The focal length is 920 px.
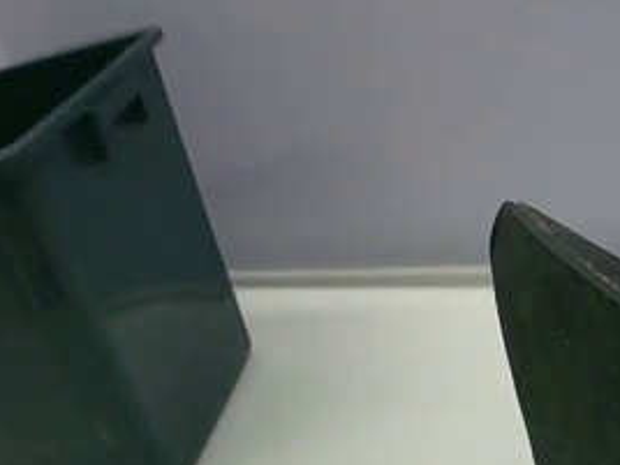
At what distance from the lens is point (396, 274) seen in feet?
3.221

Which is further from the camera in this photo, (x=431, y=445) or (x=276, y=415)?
(x=276, y=415)

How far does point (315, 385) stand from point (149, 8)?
42.9 cm

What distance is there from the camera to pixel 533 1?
2.505 feet

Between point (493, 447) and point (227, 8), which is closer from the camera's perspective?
point (493, 447)

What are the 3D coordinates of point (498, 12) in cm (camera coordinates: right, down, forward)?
(16.3, -19.0, 78.3)

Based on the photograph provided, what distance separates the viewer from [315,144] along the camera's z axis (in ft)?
3.163

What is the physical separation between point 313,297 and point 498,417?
0.298m

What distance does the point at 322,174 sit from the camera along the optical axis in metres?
0.983

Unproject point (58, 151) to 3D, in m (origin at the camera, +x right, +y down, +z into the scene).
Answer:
(-0.183, -0.059, 0.657)

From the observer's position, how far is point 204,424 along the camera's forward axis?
2.732 ft

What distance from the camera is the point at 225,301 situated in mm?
885

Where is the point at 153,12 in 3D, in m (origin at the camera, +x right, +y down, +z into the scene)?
(-0.168, -0.236, 0.959)

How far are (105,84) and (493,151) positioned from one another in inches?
14.76

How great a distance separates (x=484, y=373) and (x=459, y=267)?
0.177 metres

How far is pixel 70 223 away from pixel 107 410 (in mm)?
160

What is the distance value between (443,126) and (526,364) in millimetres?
755

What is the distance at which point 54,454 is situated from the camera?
78.6cm

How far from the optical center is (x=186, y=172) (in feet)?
2.711

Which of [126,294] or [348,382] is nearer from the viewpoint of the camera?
[126,294]

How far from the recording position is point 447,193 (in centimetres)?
92.3
